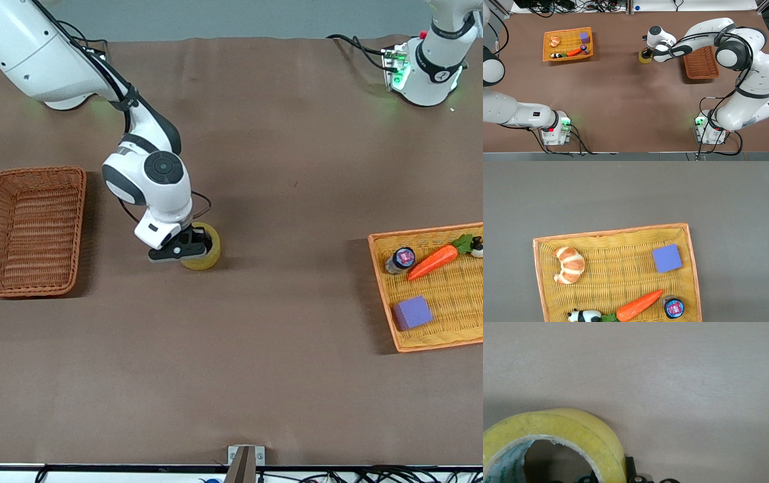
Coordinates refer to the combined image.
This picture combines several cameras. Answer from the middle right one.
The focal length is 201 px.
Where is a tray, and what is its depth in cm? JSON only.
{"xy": [617, 273], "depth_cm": 56.3}
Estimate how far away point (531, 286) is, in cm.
55.9
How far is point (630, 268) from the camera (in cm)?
56.4
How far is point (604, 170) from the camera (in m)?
0.559
